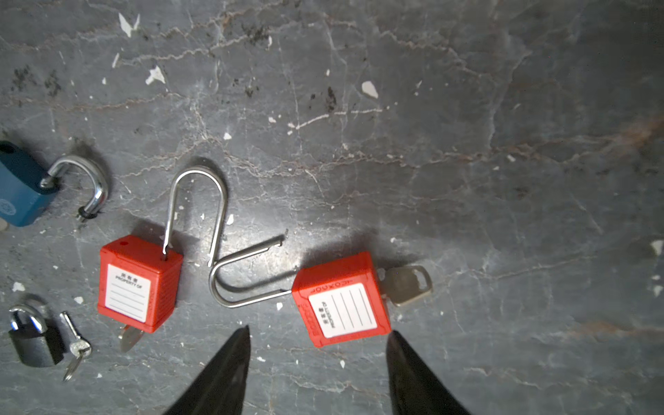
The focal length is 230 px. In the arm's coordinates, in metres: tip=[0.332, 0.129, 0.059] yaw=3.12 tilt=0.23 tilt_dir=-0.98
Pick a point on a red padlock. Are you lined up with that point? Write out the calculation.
Red padlock: pixel (341, 300)
Spot straight below the gripper: (322, 293)
Error right in the image ~ 0.010 m
Error up in the image ~ -0.004 m
Image right, in the arm's axes = (cos(yaw), sin(yaw)) = (cos(3.12), sin(3.12)) = (-1.000, 0.022)
Image up, in the arm's axes = (-sin(yaw), cos(yaw)) = (-0.022, -1.000)
Move = error right * image right + error up * image up = 0.010 * (-1.000, 0.022) + (-0.004) * (-0.022, -1.000) = (-0.010, 0.004) m
Target = tip + move = (0.332, 0.129) + (-0.010, 0.004) = (0.322, 0.133) m
Distance to move = sqrt((-0.010)**2 + 0.004**2) = 0.011 m
Lined up (within 0.02 m)? 0.011 < 0.02, so yes
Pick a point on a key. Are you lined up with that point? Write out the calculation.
Key: pixel (408, 286)
Spot straight below the gripper: (322, 293)
Error right in the image ~ 0.049 m
Error up in the image ~ -0.006 m (measured parallel to the ground, though from here the point appears above the landing spot)
Image right, in the arm's axes = (cos(yaw), sin(yaw)) = (cos(3.12), sin(3.12)) = (-1.000, 0.022)
Image up, in the arm's axes = (-sin(yaw), cos(yaw)) = (-0.022, -1.000)
Move = error right * image right + error up * image up = 0.049 * (-1.000, 0.022) + (-0.006) * (-0.022, -1.000) = (-0.049, 0.007) m
Target = tip + move = (0.332, 0.129) + (-0.049, 0.007) = (0.283, 0.136) m
Distance to move = sqrt((-0.049)**2 + 0.007**2) = 0.049 m
Lined up (within 0.02 m)? 0.049 >= 0.02, so no
